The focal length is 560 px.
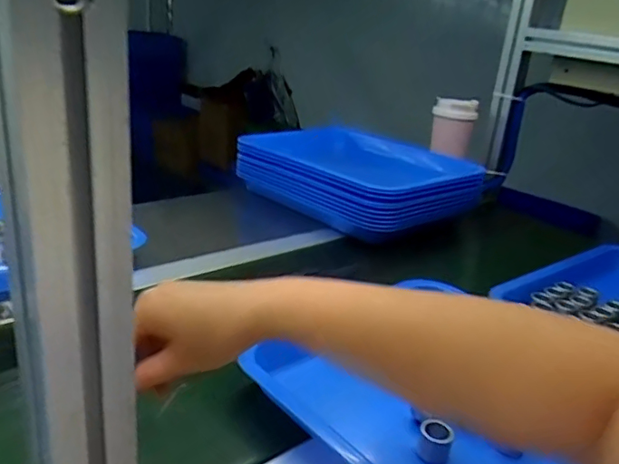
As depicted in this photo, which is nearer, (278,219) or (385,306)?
(385,306)

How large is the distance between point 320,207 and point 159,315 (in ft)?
1.957

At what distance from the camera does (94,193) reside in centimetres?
21.9

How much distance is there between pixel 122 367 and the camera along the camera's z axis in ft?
0.838

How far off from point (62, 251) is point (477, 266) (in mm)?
1049

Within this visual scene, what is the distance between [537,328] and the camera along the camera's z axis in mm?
317

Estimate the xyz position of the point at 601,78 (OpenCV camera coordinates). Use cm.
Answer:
(50.8, -26.7, 96.6)

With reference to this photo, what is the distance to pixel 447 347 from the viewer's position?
33.8cm

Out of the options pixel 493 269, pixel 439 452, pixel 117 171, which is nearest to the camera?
pixel 117 171

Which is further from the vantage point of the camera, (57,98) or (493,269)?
(493,269)

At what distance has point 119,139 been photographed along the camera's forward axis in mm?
217

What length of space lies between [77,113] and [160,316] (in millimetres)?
170

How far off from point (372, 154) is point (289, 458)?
2.445ft

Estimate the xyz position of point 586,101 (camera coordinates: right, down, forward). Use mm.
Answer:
(524, -248, 1050)

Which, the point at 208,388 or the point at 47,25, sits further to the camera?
the point at 208,388

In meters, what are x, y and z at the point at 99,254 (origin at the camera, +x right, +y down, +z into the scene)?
(-0.087, 0.009, 0.230)

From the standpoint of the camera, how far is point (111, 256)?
0.766ft

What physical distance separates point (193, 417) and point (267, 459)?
69mm

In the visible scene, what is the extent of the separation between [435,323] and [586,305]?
435 mm

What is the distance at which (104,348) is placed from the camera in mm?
246

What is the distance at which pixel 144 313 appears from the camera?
35.0cm

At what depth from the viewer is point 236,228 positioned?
1.018 meters

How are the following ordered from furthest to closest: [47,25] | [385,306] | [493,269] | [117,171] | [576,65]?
[493,269], [576,65], [385,306], [117,171], [47,25]
